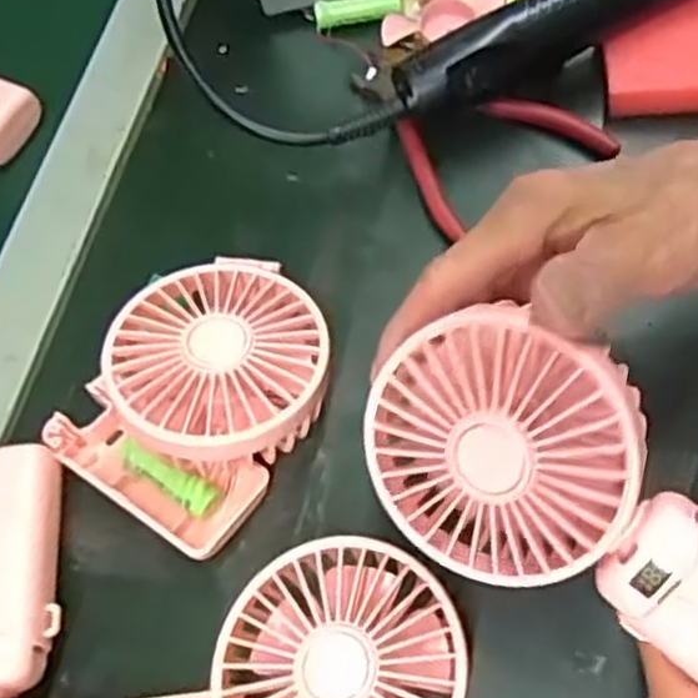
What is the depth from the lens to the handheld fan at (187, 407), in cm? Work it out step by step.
Edges: (278, 264), (111, 501)
Real size across the line of sight ~ 12.2 cm
Size in pixels = sqrt((278 - 111)**2 + (501 - 264)**2) = 290 px
Focal length ~ 820 px
Depth = focal length * real size / size in pixels = 820 * 12.2 / 290 = 34.5 cm
